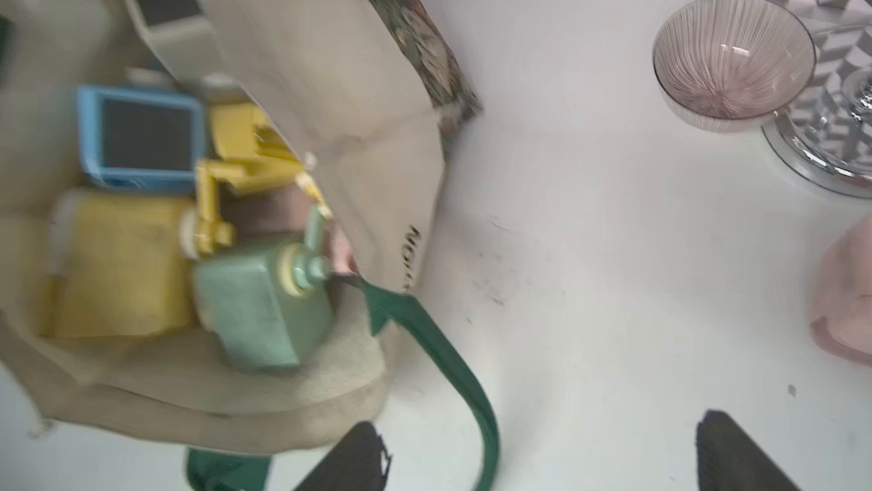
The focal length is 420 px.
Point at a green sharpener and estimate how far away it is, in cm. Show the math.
Location: (261, 285)
Edge pixels: (250, 243), (306, 359)
Apparent span = sqrt((306 - 250)^2 + (359 - 243)^2) = 129 px
Physical span: about 8.8 cm
Depth = focal length * physical span / apparent span = 420 * 8.8 / 129 = 28.7 cm
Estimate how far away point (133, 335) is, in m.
0.283
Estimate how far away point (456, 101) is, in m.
0.392
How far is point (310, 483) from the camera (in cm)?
7.8
